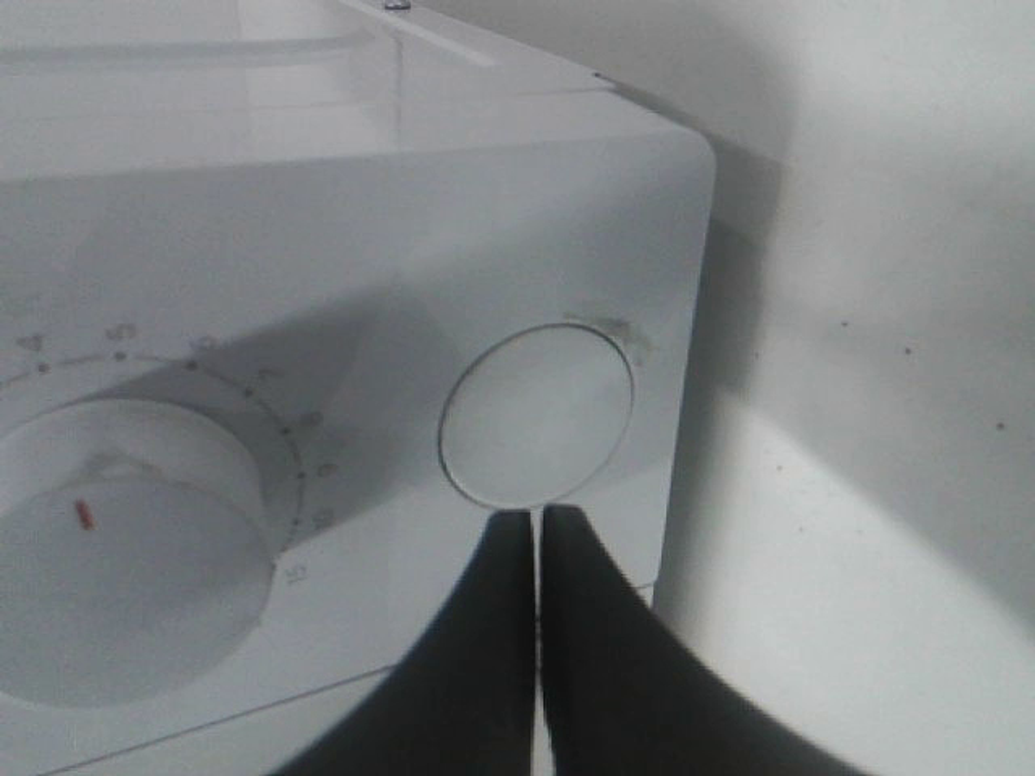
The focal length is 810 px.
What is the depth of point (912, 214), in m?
0.11
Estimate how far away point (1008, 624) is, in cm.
10.4
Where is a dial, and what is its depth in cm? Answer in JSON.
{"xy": [114, 548], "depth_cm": 9.6}
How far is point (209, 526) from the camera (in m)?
0.10
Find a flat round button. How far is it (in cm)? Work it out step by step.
Pixel: (536, 403)
Edge pixels: (455, 489), (617, 345)
Apparent size = sqrt((617 - 455)**2 + (489 - 345)**2) = 217 px
Actual size ~ 3.5 cm
Depth = focal length * actual size / apparent size = 810 * 3.5 / 217 = 13.1 cm
